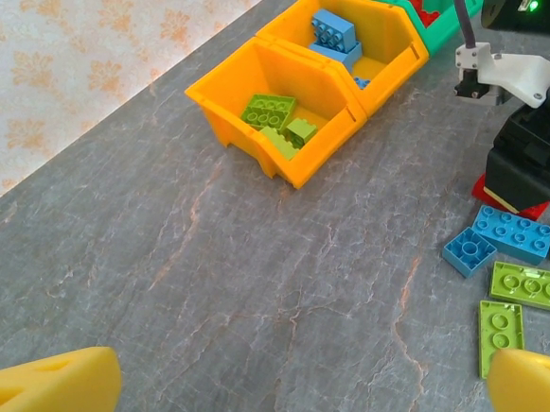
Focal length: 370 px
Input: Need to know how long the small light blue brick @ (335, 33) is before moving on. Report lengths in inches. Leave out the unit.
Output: 2.7
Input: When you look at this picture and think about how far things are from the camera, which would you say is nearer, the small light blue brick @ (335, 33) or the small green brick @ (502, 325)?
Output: small green brick
